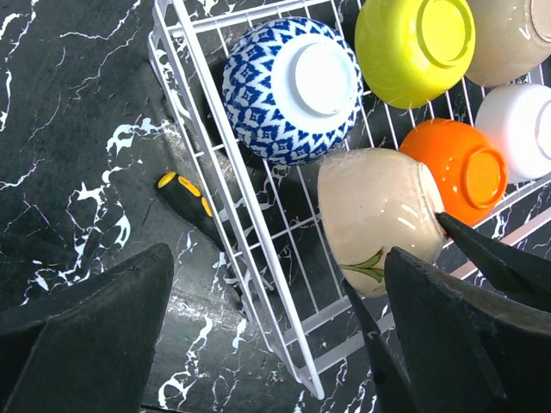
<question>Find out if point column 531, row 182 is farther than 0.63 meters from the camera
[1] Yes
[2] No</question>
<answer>2</answer>
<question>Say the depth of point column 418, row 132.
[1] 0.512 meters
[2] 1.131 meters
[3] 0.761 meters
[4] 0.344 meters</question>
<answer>4</answer>
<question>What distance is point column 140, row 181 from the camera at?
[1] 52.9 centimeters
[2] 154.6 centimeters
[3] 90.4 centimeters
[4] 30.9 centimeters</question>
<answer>4</answer>
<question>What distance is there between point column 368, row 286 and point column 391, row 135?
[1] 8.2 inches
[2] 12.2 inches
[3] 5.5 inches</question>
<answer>1</answer>
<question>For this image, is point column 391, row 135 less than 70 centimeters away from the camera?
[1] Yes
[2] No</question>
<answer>1</answer>
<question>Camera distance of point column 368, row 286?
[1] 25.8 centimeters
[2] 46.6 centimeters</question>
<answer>1</answer>
